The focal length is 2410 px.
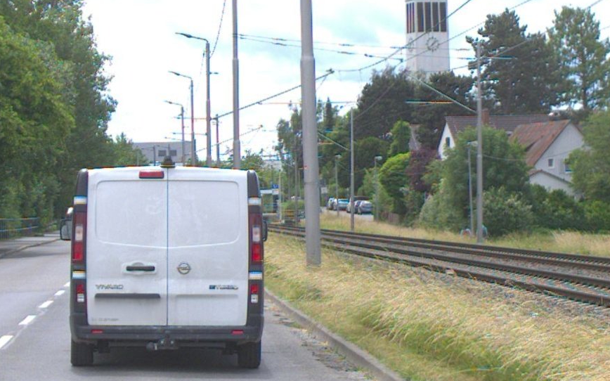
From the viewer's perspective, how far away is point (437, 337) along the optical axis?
73.7ft

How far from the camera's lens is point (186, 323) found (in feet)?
71.7

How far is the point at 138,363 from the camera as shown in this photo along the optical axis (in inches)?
925

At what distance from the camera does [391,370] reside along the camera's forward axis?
22669 mm

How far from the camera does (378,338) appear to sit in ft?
85.7

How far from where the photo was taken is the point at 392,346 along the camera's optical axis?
80.9ft

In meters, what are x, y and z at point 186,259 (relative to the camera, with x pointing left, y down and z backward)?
(1.07, 0.61, -21.79)

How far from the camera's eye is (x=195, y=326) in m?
21.9

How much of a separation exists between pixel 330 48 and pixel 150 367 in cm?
1487

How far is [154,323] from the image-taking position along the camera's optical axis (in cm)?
2182

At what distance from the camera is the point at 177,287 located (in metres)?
21.9

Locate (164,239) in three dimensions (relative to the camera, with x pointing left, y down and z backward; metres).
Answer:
(1.27, 0.44, -21.88)

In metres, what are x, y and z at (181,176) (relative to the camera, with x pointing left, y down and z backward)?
(1.13, -0.13, -21.97)

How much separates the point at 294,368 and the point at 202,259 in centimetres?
203
